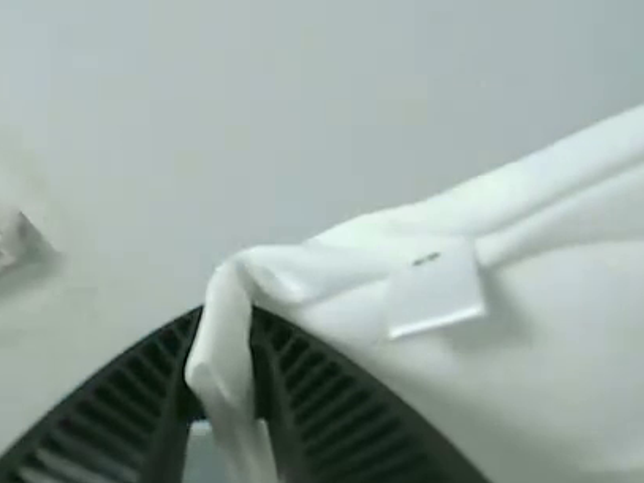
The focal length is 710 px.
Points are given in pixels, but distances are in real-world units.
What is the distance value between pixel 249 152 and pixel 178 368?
0.45 meters

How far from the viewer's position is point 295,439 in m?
0.10

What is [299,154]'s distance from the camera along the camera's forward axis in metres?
0.55

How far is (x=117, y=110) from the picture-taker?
0.53m

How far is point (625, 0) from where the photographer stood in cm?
49.3

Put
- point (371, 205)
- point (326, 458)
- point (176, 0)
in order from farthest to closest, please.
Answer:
point (371, 205) → point (176, 0) → point (326, 458)

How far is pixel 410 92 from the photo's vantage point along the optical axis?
0.53 meters

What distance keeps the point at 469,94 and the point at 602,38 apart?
9.5cm

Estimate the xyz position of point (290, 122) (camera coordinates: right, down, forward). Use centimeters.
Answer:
(-2.4, -9.0, 53.6)

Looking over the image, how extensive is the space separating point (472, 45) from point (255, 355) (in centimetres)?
43.2

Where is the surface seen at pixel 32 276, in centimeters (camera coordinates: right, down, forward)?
(-25.0, 3.0, 60.5)

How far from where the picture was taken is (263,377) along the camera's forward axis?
0.12 metres

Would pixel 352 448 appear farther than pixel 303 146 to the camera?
No

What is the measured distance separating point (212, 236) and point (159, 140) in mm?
95

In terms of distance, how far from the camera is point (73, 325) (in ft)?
2.08

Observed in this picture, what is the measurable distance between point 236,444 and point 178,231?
18.70 inches

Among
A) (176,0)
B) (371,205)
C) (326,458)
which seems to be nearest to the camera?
(326,458)

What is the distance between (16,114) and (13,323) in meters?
0.20

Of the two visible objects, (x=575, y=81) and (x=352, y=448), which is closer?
(x=352, y=448)

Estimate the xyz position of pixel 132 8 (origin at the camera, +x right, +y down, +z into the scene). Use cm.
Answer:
(-13.3, -16.3, 48.7)

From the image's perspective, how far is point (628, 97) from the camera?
0.53m

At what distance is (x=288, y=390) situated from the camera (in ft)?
0.36

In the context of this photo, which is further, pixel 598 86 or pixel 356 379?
pixel 598 86
